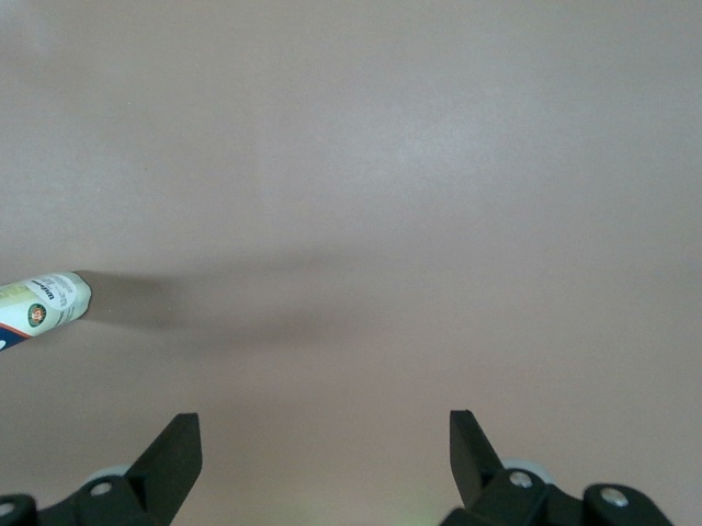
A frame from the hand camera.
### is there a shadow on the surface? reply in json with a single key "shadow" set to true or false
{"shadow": true}

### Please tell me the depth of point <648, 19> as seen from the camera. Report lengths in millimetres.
561

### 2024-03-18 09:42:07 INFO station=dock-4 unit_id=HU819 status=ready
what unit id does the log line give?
the unit id in the log is HU819.

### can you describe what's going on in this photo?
a robot gripper's two dark fingers poke up from the bottom edge over a plain, greyish-beige surface. on the left, a whitish cylindrical item with a printed label is partly cut off by the edge of the frame, and it casts a soft shadow to its right. the rest of the surface looks empty.

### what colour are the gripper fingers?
black

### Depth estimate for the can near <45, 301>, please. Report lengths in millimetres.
523

